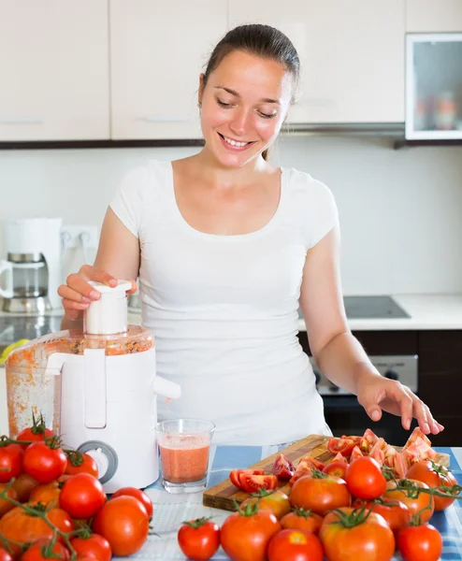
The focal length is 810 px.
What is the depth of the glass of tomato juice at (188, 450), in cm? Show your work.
Edges: (184, 419), (184, 492)
True span ≈ 9.9 cm
Span in the image = 492 - 419 = 73 px
Depth = focal length * true span / span in the image = 810 * 9.9 / 73 = 109.8 cm
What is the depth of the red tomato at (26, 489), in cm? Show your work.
Edges: (32, 477), (17, 499)
True span ≈ 3.1 cm
Span in the image = sqrt((32 - 17)^2 + (499 - 477)^2) = 27 px
Depth = focal length * true span / span in the image = 810 * 3.1 / 27 = 93.0 cm
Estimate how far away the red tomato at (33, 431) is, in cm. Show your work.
Edges: (17, 441), (45, 423)
True span ≈ 4.2 cm
Span in the image = sqrt((45 - 17)^2 + (441 - 423)^2) = 33 px
Depth = focal length * true span / span in the image = 810 * 4.2 / 33 = 103.1 cm
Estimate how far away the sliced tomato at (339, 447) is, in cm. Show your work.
Edges: (327, 445), (355, 445)
True span ≈ 4.1 cm
Span in the image = 355 - 327 = 28 px
Depth = focal length * true span / span in the image = 810 * 4.1 / 28 = 118.6 cm
